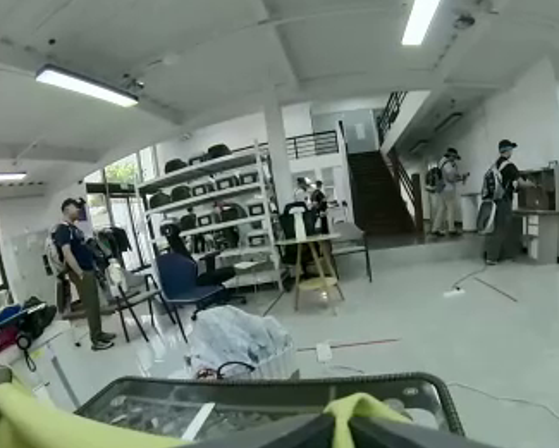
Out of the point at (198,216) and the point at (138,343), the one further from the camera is the point at (198,216).
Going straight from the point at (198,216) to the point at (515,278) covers 407cm.
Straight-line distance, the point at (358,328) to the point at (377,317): 23cm.
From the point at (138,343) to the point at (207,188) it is 211cm.
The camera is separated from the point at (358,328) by 178cm.
